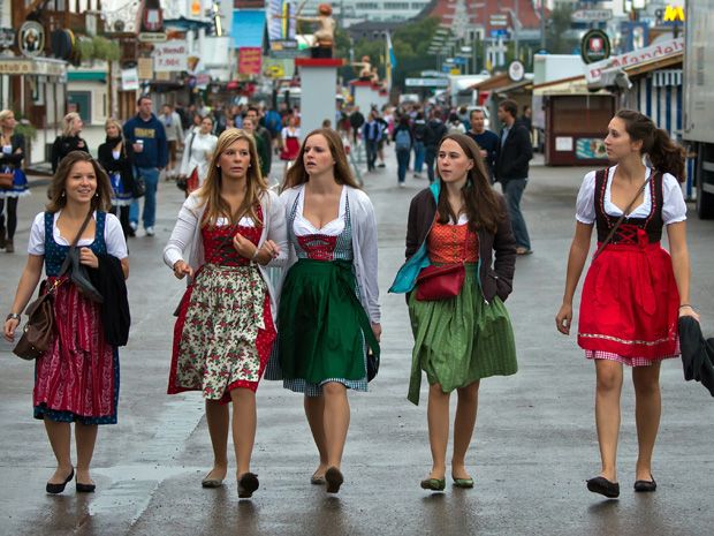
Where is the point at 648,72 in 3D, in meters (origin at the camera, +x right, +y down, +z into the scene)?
(5.39, -3.61, 30.41)

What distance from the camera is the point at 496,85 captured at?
6800cm

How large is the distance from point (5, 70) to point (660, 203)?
95.9 feet

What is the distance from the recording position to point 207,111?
44719mm

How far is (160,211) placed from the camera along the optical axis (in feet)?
85.3

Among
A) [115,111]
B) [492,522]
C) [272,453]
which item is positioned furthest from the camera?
[115,111]

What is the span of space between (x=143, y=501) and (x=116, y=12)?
5195 centimetres

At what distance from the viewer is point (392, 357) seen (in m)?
11.3

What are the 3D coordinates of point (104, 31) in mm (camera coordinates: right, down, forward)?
(-8061, -7528, 52531)

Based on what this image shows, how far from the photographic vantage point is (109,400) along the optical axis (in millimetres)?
7188

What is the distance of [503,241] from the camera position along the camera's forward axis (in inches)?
289

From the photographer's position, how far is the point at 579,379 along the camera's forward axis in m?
10.3

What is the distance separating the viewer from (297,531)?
647 cm

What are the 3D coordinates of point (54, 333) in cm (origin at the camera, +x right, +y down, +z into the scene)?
(-131, 28, 713)

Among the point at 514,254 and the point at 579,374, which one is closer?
the point at 514,254

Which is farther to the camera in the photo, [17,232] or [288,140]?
[288,140]

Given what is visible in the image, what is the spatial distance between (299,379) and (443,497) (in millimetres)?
845

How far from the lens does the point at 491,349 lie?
7.28 metres

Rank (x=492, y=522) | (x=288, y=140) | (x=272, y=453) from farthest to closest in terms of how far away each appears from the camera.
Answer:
1. (x=288, y=140)
2. (x=272, y=453)
3. (x=492, y=522)

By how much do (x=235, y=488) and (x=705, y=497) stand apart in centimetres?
203

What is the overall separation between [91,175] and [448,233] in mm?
1603

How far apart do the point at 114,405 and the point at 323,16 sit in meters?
27.4

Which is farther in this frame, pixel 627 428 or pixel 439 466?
pixel 627 428
